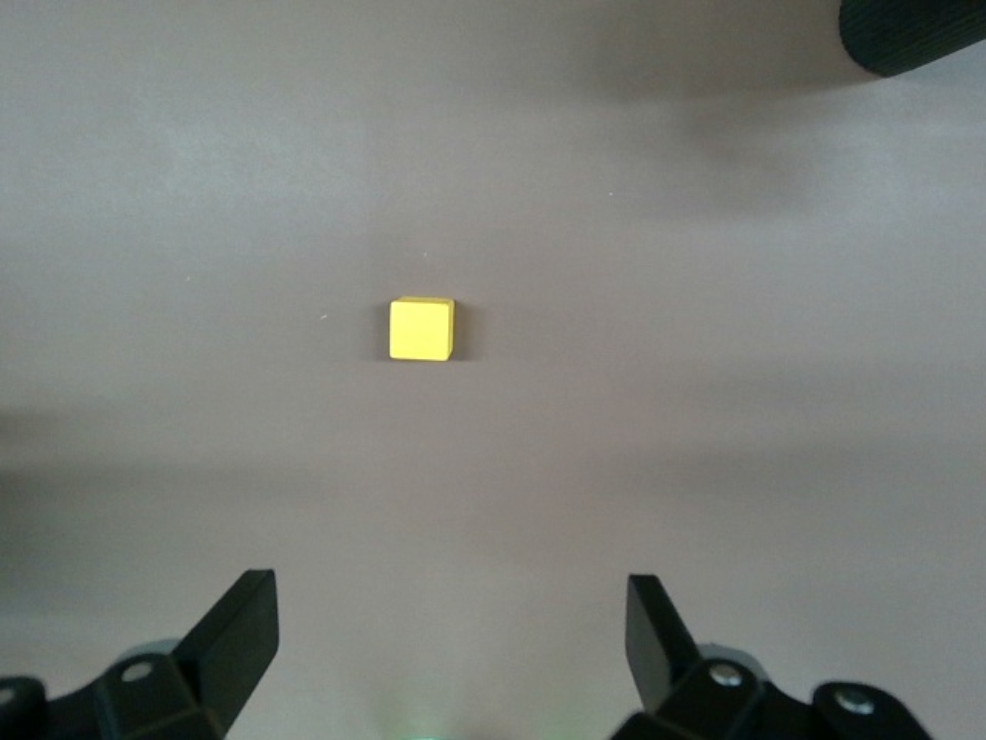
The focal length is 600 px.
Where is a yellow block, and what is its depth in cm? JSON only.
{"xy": [421, 327], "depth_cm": 51.2}
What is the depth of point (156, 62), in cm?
51.7
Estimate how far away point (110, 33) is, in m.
0.513
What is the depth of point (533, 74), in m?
0.512
